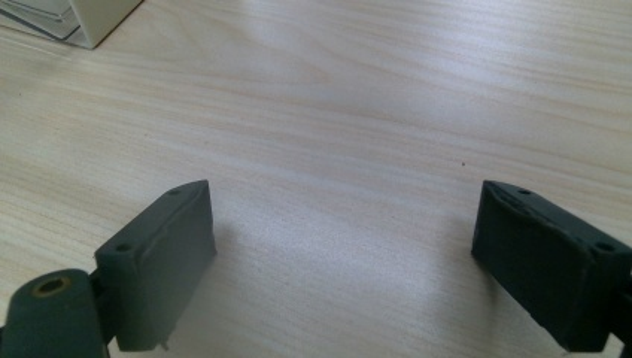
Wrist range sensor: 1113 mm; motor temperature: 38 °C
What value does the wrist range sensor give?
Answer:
The wrist range sensor reads 1113 mm.
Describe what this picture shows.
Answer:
Two dark gripper fingers are held apart over a light wood-grain surface, with part of a pale, box-like object visible in the top left corner.
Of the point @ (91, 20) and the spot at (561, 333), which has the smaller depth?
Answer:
The spot at (561, 333) is nearer the lens.
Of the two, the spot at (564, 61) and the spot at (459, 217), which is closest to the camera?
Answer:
the spot at (459, 217)
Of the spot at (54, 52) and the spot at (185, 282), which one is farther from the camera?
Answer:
The spot at (54, 52) lies farther out.
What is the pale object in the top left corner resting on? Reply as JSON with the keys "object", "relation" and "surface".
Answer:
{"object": "pale object in the top left corner", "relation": "on", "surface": "light wood-grain surface"}
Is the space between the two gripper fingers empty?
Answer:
Yes, it's empty.
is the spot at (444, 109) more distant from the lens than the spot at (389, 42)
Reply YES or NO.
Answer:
NO
